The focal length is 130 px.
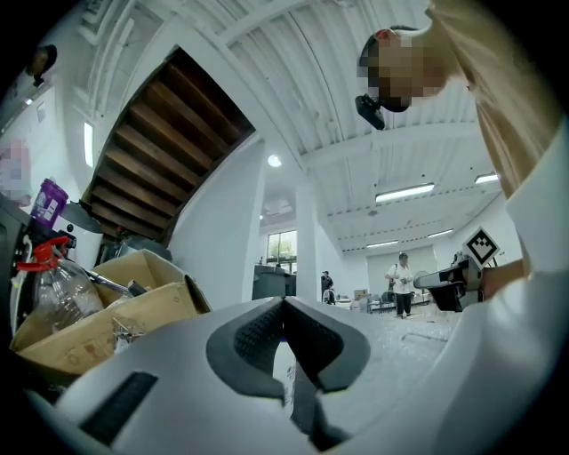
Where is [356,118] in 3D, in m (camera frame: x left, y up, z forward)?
(-0.898, 1.388, 1.282)

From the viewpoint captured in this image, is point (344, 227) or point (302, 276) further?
point (344, 227)

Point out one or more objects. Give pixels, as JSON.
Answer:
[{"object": "white bottle", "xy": [283, 378]}]

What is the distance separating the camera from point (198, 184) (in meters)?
1.548

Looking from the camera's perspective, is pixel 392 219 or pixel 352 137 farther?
pixel 392 219

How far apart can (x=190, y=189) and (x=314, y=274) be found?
1.942m

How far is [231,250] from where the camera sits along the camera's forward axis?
3.110 ft

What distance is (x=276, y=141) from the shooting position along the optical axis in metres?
1.446

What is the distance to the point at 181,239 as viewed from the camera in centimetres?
152.7

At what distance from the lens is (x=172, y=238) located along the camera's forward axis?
176.9 centimetres

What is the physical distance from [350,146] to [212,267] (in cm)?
210.8

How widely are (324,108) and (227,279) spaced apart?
200.9cm

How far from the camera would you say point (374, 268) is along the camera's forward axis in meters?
4.572

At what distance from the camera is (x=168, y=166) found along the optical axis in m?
1.209

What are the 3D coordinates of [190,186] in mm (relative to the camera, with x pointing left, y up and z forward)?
(1252, 572, 1536)

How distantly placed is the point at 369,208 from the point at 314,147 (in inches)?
85.71

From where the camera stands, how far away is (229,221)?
3.613 ft

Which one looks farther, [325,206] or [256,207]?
[325,206]
